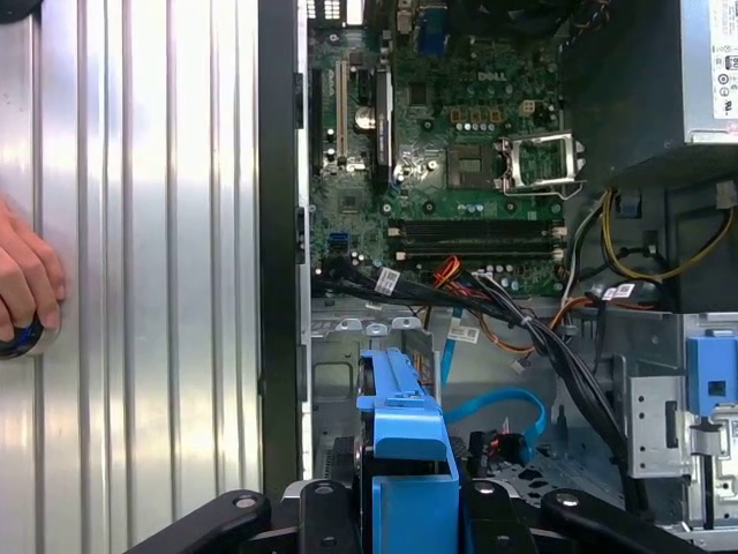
Where along the depth axis is the point at (650, 147), counting from the camera?
Answer: About 12 inches from the camera.
Who is nearer to the camera, the point at (637, 66) or the spot at pixel (149, 231)?
Answer: That's the point at (637, 66).
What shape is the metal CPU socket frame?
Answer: The metal CPU socket frame is roughly rectangular.
What's the depth of the point at (191, 118) in this frame?
Answer: Its depth is about 17 inches.
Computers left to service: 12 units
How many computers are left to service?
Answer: There are 12 units left to service.
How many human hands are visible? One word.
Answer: One
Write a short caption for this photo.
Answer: A gripper holds a blue bracketed part over an open desktop computer beside a ridged metal surface.
